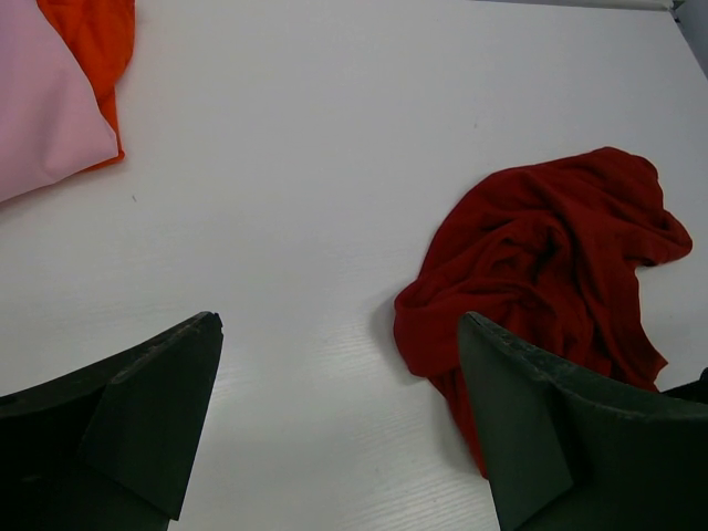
> I need to line up with the red cloth @ column 539, row 251. How far sideways? In centimetres, please. Leave out the unit. Use signs: + is right.
18.5
> Robot self-check: advance 58 cm in gripper direction; still short of the orange t-shirt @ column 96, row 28? Return a boolean.
false
> To grab the orange t-shirt, do I steer left or right?
left
> How far should I advance the hand so its fingertips are level with the red cloth @ column 539, row 251? In centimetres, please. Leave out the unit.
20.0
